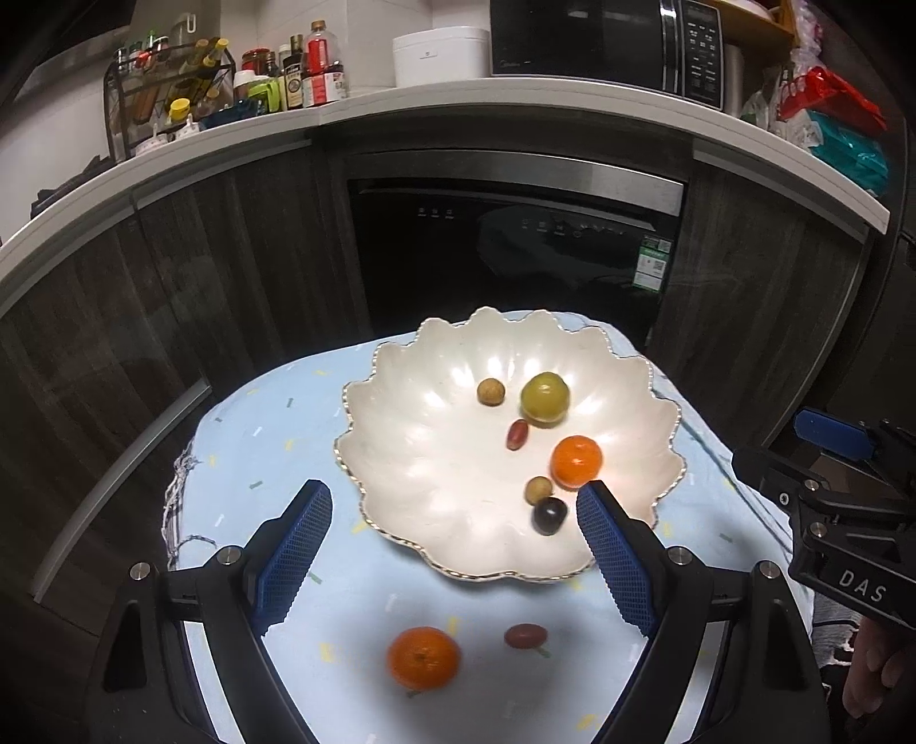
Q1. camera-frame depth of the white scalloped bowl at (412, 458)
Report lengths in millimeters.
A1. 309 millimeters

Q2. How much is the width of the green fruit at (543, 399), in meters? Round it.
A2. 0.05 meters

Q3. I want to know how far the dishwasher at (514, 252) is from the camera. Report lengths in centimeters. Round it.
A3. 53 centimeters

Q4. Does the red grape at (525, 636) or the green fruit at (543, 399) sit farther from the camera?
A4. The green fruit

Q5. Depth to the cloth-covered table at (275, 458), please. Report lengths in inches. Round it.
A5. 13 inches

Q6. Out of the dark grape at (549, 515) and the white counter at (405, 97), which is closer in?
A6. The dark grape

